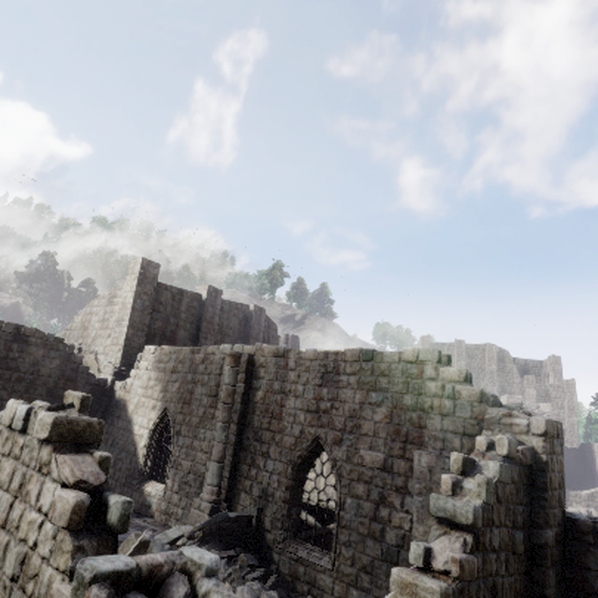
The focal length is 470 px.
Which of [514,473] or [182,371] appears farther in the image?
[182,371]

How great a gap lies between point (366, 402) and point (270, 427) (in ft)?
12.7

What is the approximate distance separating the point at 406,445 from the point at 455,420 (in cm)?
151

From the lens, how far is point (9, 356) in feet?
67.4

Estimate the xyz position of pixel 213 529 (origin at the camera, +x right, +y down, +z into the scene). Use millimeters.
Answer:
(-2615, 6754, 14413)

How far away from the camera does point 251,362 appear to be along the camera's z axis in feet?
58.6

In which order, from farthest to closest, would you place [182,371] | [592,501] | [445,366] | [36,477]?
[592,501] → [182,371] → [445,366] → [36,477]

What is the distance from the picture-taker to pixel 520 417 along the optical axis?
1175cm

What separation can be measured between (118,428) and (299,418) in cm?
1111

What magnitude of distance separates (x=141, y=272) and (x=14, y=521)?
2050cm

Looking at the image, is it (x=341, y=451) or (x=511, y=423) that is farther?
(x=341, y=451)

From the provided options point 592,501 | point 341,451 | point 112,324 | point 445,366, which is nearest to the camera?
point 445,366

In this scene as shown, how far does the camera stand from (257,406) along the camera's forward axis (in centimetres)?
1730

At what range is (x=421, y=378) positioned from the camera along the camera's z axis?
1369 centimetres

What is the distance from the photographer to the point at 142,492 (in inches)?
791

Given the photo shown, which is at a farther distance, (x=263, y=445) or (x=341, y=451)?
(x=263, y=445)

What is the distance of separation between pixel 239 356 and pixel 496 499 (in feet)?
33.0

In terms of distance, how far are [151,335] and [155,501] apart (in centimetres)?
964

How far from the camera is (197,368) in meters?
20.0

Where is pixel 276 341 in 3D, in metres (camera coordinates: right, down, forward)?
(-1.80, 3.09, 34.84)

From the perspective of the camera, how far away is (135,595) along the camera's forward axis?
4.55m

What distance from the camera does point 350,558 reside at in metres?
13.6

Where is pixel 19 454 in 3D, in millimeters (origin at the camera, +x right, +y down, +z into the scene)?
(-4150, 2299, 6822)
